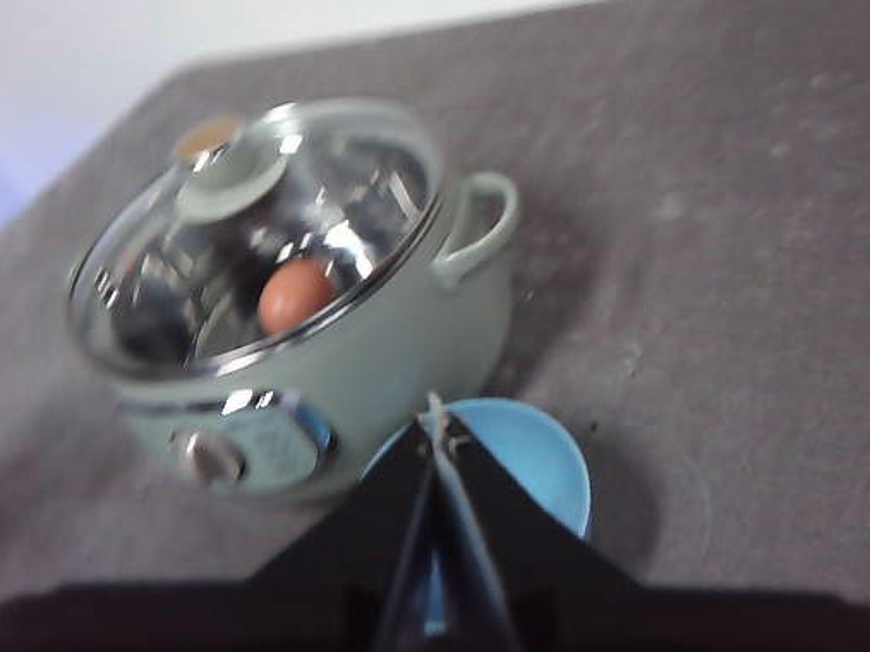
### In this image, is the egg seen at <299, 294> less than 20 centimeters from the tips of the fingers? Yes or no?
No.

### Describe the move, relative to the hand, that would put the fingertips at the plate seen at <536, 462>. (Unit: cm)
5.1 to the right, 15.3 down, 21.8 forward

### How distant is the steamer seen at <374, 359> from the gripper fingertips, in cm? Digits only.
24.9

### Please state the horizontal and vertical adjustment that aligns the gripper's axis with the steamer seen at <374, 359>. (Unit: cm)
3.0 to the left, 9.9 down

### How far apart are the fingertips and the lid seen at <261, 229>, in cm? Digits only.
41.0

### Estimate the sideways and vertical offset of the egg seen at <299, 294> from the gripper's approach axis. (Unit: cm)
8.3 to the left, 10.3 down

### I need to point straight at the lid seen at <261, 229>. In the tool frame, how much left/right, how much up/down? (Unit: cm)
11.7 to the left, 8.0 down

